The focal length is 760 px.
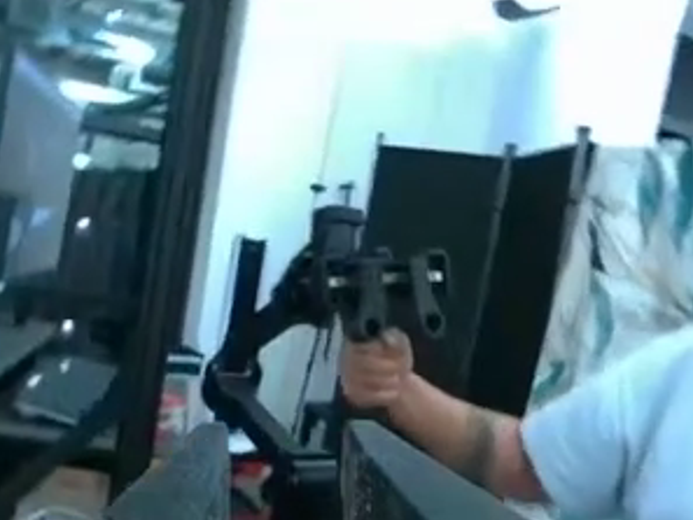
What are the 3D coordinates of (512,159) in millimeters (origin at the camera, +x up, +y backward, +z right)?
(382, -3122, 618)

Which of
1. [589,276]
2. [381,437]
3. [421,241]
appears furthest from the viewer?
[421,241]

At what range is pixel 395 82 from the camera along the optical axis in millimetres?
3504

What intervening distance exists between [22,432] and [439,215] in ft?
7.719

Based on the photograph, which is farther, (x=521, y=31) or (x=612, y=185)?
(x=521, y=31)

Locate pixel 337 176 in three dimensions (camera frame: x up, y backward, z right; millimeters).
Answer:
(370, -3457, -59)

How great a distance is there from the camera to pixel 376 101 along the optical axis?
11.446 ft

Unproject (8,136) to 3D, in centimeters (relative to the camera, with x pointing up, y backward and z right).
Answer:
(18.7, -107.2, -50.4)

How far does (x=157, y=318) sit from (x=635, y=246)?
78.74 inches

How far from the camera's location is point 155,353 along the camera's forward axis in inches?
31.08

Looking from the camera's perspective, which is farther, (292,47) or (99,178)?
(99,178)

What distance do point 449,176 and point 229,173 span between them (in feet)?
3.039

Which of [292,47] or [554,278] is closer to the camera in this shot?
[554,278]

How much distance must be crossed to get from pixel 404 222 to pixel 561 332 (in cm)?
95.4

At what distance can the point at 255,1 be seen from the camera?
3.304m

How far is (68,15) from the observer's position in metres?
3.546

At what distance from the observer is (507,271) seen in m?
2.939

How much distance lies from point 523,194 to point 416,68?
0.890 m

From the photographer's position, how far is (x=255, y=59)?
3.313 metres

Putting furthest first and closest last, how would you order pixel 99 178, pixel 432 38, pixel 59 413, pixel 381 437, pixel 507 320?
1. pixel 99 178
2. pixel 432 38
3. pixel 507 320
4. pixel 59 413
5. pixel 381 437

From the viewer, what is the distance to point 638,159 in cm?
256.4

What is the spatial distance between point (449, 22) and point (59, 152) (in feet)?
8.134

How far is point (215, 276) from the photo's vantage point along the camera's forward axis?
3303mm
